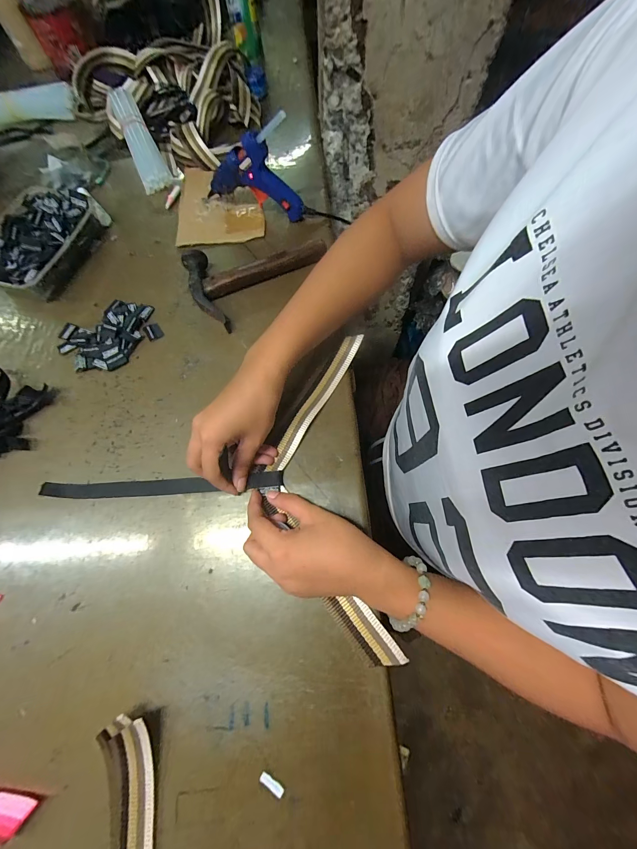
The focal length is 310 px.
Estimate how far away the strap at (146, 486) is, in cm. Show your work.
Opposite edges: (39, 493), (283, 479)
Actual span ~ 25.6 cm
Span in the image = sqrt((283 - 39)**2 + (493 - 479)**2) = 244 px
Distance = focal length * actual span / span in the image = 310 * 25.6 / 244 = 32.5 cm
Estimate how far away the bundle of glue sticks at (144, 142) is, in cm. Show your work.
Opposite edges: (118, 87), (162, 190)
Actual span ~ 17.5 cm
Span in the image = sqrt((162 - 118)**2 + (190 - 87)**2) = 112 px
Distance = focal length * actual span / span in the image = 310 * 17.5 / 112 = 48.4 cm
